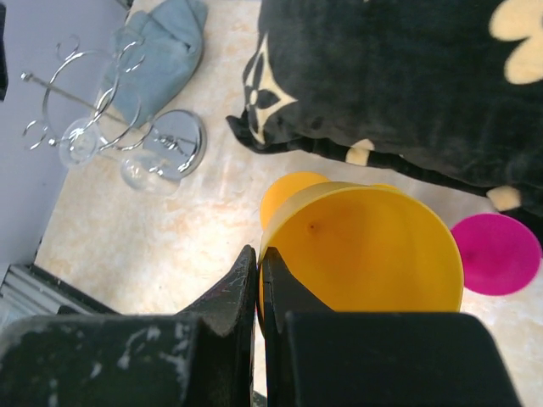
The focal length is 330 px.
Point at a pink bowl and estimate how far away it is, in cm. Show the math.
Location: (501, 250)
Opposite edges: (490, 214), (509, 293)
Span in the image = √((509 − 490)² + (293 − 214)²) = 81 px
True span ≈ 7.8 cm
Distance from the camera = focal length × true span ÷ span in the image = 330 × 7.8 ÷ 81 = 31.8 cm
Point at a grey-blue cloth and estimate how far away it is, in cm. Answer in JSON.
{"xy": [172, 47], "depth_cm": 67.1}
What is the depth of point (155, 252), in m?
0.664
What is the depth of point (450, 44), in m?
0.338
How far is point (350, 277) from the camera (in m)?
0.188
